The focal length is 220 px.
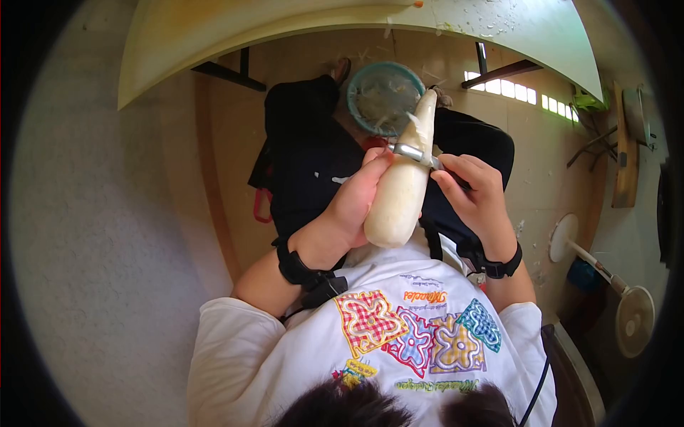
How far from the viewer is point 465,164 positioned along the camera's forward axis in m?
0.217

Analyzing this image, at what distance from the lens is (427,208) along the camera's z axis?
1.358ft

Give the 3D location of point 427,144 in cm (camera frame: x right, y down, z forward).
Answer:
(9.6, -7.8, 22.2)

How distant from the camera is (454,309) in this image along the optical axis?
0.679 feet

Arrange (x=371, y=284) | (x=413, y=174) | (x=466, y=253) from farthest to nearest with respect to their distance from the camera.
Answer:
(x=466, y=253) > (x=371, y=284) > (x=413, y=174)

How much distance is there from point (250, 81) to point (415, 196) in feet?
2.613

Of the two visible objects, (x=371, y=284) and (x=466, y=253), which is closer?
(x=371, y=284)

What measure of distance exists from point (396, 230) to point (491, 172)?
0.449 feet

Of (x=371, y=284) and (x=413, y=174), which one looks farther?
(x=371, y=284)

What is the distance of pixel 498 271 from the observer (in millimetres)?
249

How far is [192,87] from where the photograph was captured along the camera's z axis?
0.679 metres

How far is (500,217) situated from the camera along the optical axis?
0.215m

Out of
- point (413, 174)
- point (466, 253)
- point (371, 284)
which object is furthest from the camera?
point (466, 253)

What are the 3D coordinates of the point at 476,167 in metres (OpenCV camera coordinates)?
(0.155, -0.054, 0.212)

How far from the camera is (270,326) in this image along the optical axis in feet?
0.770

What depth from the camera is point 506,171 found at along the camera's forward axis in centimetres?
43.3

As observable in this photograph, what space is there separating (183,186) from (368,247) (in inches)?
33.18

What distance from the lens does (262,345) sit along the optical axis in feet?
0.619

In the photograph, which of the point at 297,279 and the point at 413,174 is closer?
the point at 413,174

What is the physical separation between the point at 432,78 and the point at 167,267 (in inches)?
54.97

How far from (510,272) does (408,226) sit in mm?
184

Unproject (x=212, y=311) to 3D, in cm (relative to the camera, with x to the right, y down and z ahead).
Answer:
(-16.4, 12.5, 22.4)

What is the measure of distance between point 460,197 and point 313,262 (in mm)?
195
